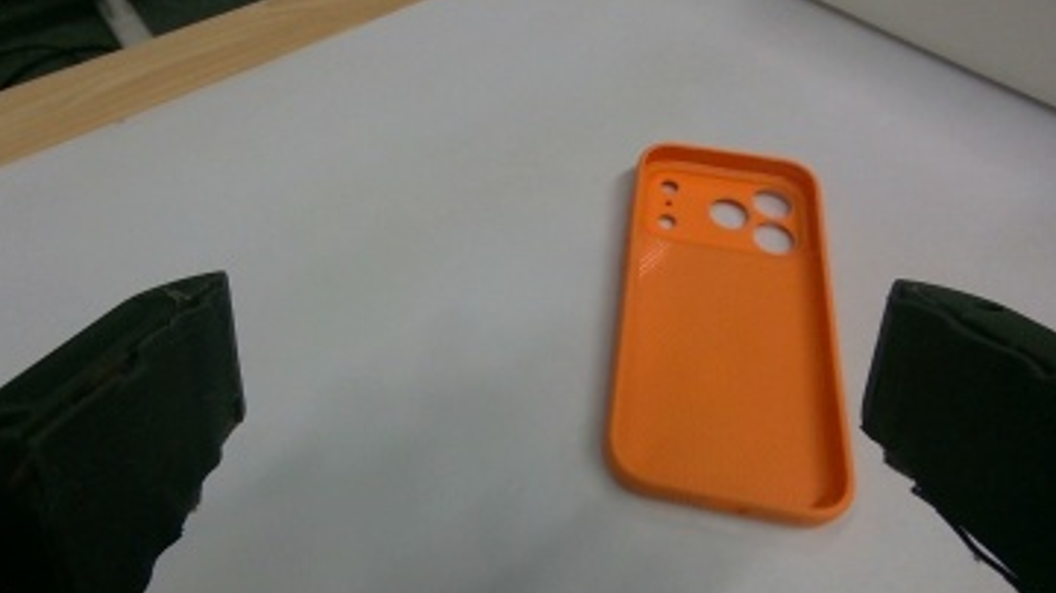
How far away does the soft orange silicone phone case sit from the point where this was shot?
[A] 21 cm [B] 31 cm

[A]

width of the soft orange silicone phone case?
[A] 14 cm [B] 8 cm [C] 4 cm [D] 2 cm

[B]

